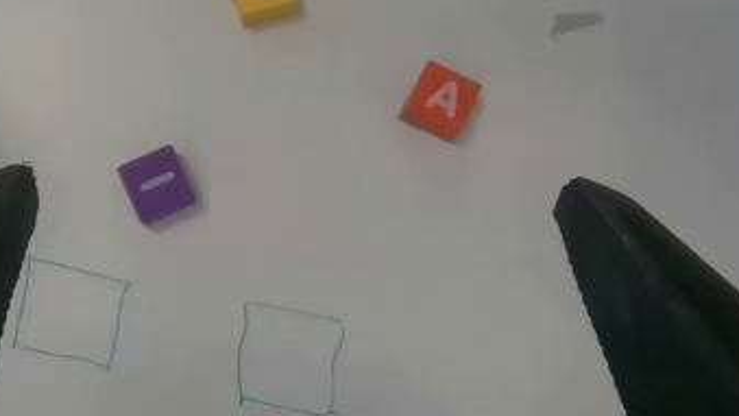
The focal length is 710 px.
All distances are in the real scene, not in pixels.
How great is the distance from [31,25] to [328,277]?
20.5cm

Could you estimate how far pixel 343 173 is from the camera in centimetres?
36.9

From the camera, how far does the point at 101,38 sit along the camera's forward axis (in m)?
0.357

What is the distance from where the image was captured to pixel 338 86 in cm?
37.6

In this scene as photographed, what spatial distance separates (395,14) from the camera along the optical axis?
1.276 ft

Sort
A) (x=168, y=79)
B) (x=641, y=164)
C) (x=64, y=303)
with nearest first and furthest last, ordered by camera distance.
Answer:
(x=64, y=303) < (x=168, y=79) < (x=641, y=164)

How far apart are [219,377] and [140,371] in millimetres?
39

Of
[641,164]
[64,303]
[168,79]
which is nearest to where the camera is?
[64,303]

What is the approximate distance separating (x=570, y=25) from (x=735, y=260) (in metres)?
0.148

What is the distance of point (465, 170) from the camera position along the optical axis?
0.381 m

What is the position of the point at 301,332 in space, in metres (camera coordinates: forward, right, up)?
(0.351, -0.034, -0.062)

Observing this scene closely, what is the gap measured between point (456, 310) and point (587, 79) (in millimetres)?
143

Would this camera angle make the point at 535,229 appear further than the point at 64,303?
Yes

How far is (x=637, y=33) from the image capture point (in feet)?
1.350

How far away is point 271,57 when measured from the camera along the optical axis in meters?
0.372

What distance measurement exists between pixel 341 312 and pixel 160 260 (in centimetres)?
9.4

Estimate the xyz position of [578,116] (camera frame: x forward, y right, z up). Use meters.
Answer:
(0.397, 0.107, 0.048)

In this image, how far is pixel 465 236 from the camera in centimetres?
37.5

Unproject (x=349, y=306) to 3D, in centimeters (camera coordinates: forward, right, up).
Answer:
(35.8, -1.1, -4.9)

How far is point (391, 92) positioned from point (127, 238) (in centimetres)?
15.7

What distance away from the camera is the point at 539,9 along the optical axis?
40.4cm

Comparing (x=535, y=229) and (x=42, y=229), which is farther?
(x=535, y=229)
